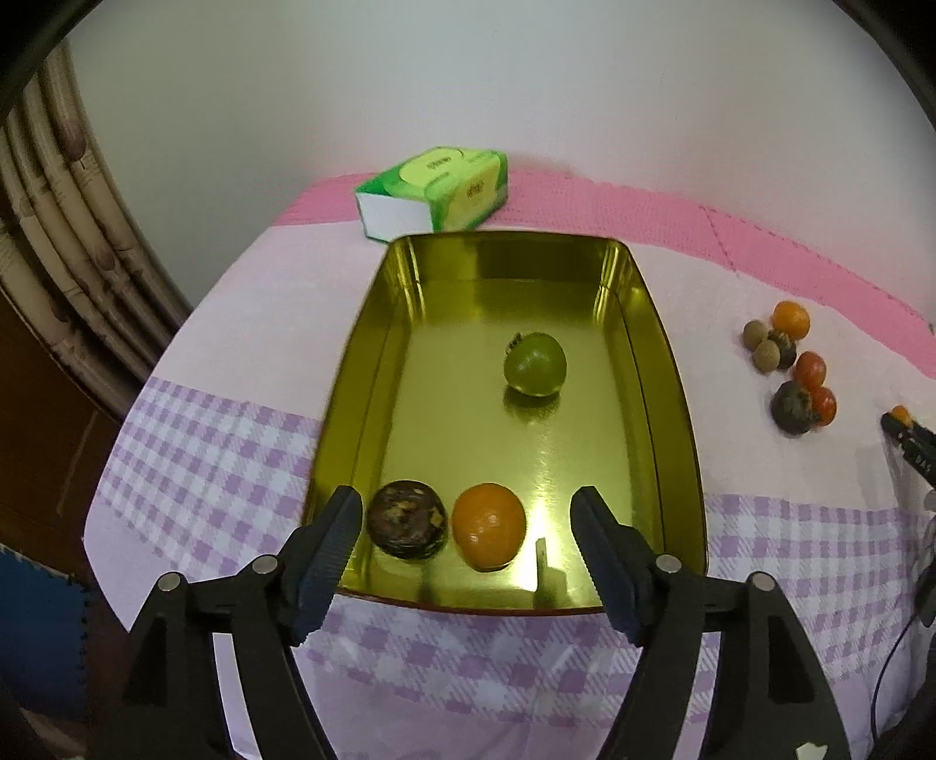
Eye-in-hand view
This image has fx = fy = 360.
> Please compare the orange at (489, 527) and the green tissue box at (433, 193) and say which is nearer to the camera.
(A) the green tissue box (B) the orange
(B) the orange
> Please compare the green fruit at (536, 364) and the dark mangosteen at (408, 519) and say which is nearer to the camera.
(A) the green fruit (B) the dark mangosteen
(B) the dark mangosteen
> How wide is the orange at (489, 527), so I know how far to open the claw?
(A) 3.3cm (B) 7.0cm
(A) 3.3cm
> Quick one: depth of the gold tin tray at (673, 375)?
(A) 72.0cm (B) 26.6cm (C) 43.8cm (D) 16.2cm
(D) 16.2cm
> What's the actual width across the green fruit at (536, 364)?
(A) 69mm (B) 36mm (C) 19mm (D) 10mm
(B) 36mm
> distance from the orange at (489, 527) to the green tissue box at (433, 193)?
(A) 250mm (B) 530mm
(A) 250mm
